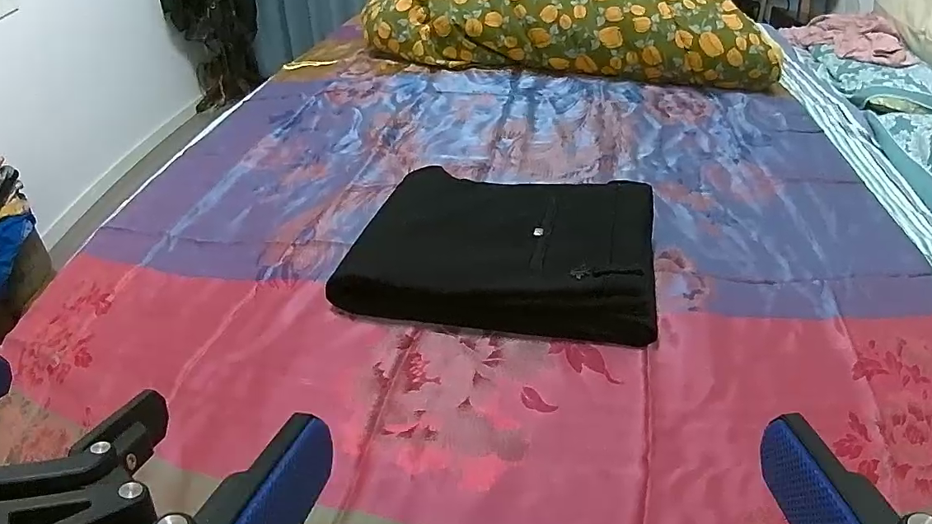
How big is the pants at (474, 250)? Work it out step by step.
Physical span ≈ 30.6 cm
Endpoints: (356, 240), (653, 266)
Span in the image = √((653 - 356)² + (266 - 240)²) = 298 px
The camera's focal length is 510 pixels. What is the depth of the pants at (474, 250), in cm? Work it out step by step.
Depth = focal length × physical span / span in the image = 510 × 30.6 / 298 = 52.4 cm
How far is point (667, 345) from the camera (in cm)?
45.5
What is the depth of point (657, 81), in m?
1.020
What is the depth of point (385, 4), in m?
1.071
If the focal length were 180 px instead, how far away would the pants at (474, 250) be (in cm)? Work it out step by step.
Depth = focal length × physical span / span in the image = 180 × 30.6 / 298 = 18.5 cm
